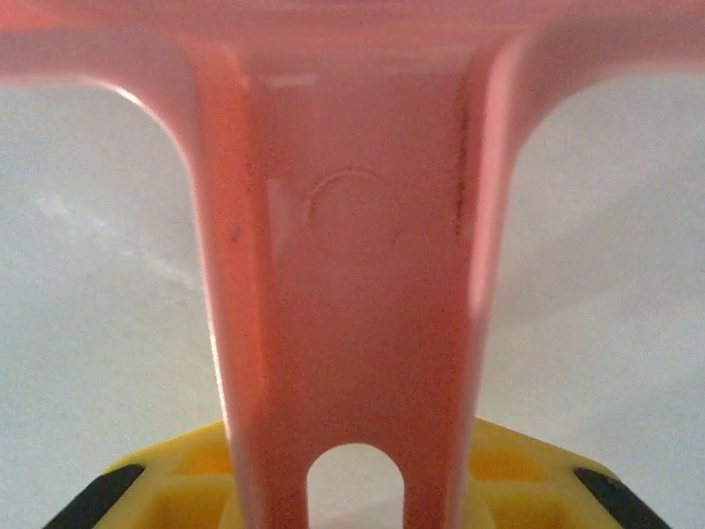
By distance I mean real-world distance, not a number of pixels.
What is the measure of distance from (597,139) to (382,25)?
5.1 centimetres

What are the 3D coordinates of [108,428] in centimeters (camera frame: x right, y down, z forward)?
(-5.7, 3.9, 10.1)

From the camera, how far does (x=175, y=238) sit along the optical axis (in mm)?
84

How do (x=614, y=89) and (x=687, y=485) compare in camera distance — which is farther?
(x=687, y=485)

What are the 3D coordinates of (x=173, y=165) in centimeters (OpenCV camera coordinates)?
(-3.2, -1.8, 7.9)

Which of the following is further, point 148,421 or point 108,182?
point 148,421

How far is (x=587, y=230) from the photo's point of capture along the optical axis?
3.34 inches

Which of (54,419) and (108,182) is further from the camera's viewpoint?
(54,419)

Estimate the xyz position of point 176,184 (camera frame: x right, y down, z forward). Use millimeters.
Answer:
(-32, -15, 80)

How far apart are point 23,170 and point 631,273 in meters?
0.120

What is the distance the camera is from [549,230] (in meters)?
0.085

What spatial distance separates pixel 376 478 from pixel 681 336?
78 millimetres

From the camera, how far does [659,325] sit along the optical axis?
0.093 metres

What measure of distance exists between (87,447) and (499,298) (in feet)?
0.337

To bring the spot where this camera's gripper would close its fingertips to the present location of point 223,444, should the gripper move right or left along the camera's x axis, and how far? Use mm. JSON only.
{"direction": "left", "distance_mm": 23}

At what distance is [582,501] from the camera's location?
57mm

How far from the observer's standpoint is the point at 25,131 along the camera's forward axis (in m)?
0.076

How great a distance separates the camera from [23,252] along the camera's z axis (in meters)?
0.085

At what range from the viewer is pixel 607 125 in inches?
3.04

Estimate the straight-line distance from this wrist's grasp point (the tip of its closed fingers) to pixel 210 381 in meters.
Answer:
0.034

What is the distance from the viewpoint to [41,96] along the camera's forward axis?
0.242 feet

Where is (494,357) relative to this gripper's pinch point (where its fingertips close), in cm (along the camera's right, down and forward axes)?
(3.0, -1.3, 0.2)

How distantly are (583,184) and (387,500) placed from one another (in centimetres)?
8.9

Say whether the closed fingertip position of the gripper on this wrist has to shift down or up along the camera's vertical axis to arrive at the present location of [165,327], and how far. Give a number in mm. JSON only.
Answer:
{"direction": "up", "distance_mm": 20}

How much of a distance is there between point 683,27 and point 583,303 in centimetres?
5.4
